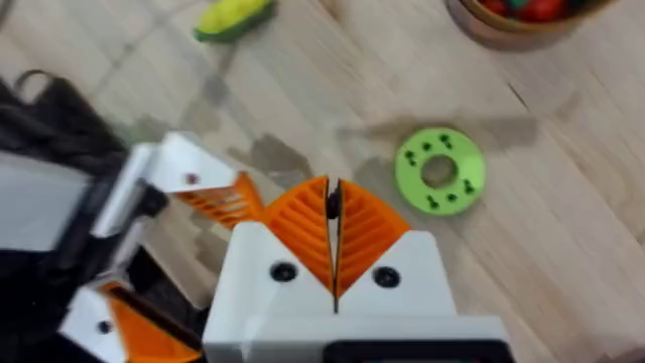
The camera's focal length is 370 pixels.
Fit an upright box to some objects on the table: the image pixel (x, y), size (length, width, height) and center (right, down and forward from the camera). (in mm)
green ring: [469, 184], [88, 87, 22], [122, -10, 384] mm

